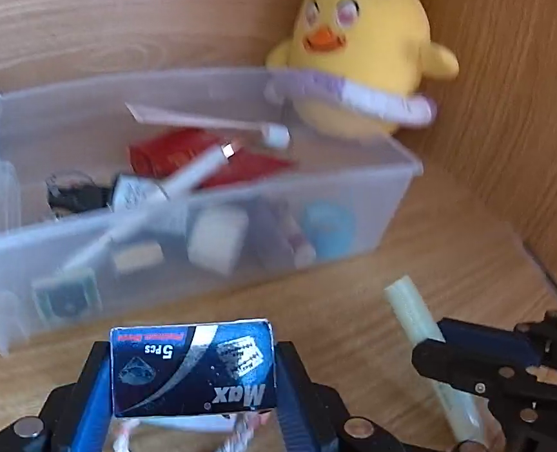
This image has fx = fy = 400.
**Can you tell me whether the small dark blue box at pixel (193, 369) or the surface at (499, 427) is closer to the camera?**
the small dark blue box at pixel (193, 369)

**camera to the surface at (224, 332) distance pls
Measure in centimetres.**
around 11.2 cm

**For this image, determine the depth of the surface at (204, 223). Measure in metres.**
around 0.177 m

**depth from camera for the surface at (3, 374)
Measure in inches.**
around 6.0 in

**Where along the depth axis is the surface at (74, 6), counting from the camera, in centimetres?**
around 28.1 cm

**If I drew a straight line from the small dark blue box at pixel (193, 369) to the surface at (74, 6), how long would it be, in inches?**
around 13.2 in

